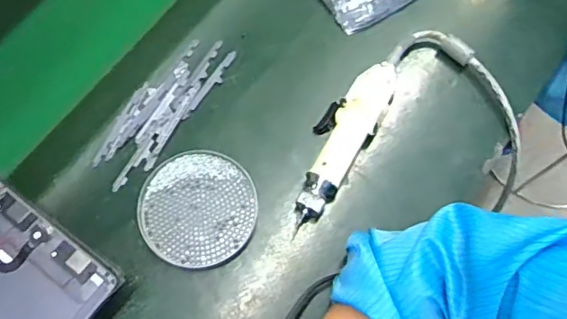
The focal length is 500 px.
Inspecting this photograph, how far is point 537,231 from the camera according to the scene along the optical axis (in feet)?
1.214

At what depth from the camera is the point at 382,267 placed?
41.3 centimetres

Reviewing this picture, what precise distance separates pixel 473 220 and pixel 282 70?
0.263m

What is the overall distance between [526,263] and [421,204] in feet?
0.580

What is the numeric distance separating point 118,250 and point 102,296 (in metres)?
0.070

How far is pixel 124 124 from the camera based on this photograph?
0.523 m

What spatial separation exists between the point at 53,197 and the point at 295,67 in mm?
286

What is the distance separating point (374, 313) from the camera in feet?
1.265

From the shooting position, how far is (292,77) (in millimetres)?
555

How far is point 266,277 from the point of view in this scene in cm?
48.0

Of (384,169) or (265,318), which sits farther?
(384,169)

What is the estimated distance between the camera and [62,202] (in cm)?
49.5

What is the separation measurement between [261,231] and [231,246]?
32mm

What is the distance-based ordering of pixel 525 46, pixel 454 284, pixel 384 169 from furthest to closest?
pixel 525 46, pixel 384 169, pixel 454 284

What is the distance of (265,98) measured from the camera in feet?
1.788

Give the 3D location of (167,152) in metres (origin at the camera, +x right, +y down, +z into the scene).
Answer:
(-0.119, -0.007, 0.519)

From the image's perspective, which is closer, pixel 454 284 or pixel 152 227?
pixel 454 284

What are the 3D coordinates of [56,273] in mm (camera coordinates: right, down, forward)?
(-193, 97, 427)

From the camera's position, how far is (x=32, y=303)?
1.388 ft

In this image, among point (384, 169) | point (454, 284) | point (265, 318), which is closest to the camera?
point (454, 284)

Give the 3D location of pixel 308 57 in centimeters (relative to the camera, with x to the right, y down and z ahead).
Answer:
(2.8, -11.5, 56.3)

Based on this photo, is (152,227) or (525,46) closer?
(152,227)

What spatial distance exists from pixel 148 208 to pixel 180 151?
6.8 cm
